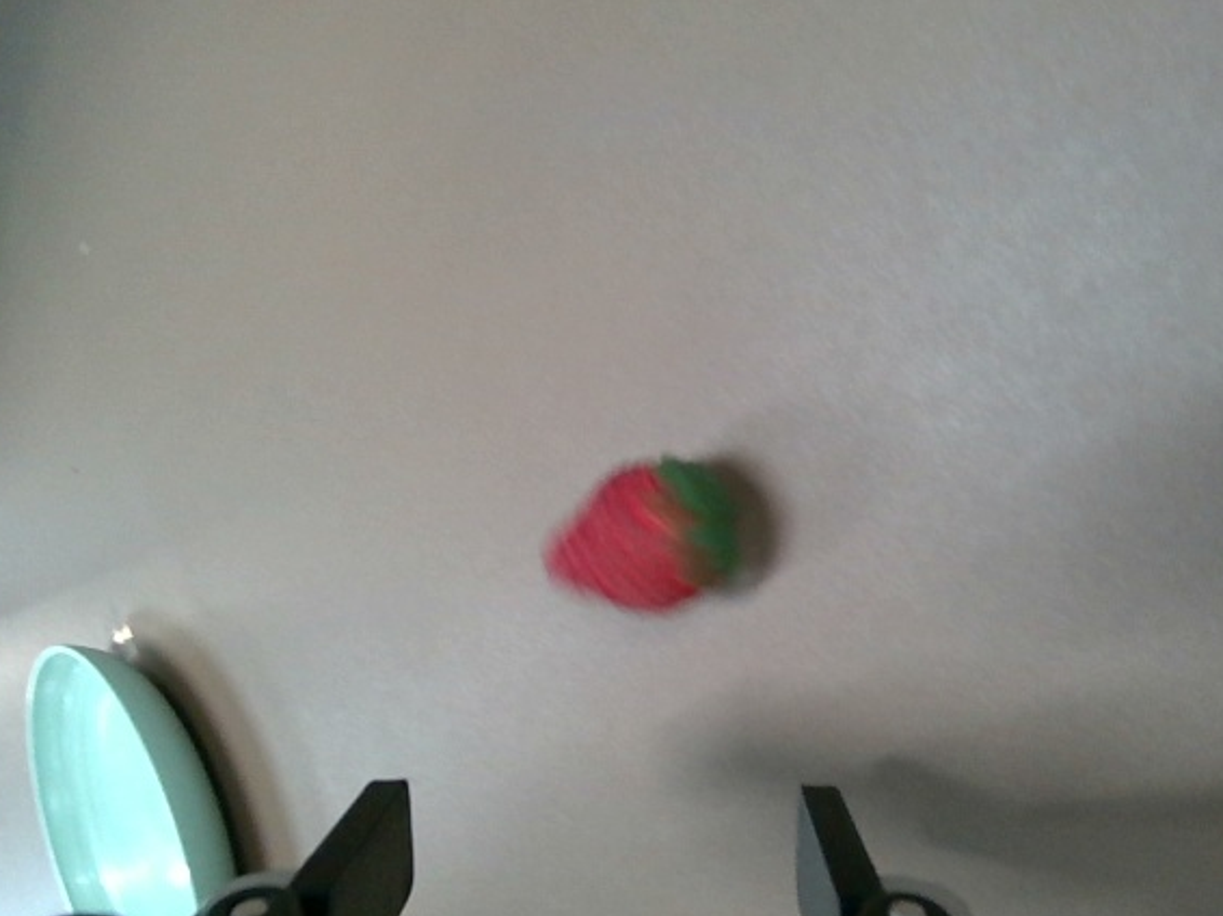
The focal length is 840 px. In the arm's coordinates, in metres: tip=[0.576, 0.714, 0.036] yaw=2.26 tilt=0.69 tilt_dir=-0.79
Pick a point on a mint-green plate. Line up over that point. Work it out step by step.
Mint-green plate: at (137, 839)
Going straight down, the gripper lands at: (727, 744)
Error right in the picture ≈ -0.329 m
Error up in the picture ≈ -0.136 m
Picture right, in the arm's axes = (cos(yaw), sin(yaw)) = (cos(2.26), sin(2.26)) = (-0.636, 0.772)
Picture up, in the arm's axes = (-sin(yaw), cos(yaw)) = (-0.772, -0.636)
Move = error right × picture right + error up × picture up = -0.329 × (-0.636, 0.772) + (-0.136) × (-0.772, -0.636) = (0.314, -0.167) m
New position = tip + move = (0.576, 0.714) + (0.314, -0.167) = (0.890, 0.547) m
Length of the move = √(0.314² + (-0.167)²) = 0.356 m
Lined up to begin with (within 0.02 m)? 0.356 ≥ 0.02, so no
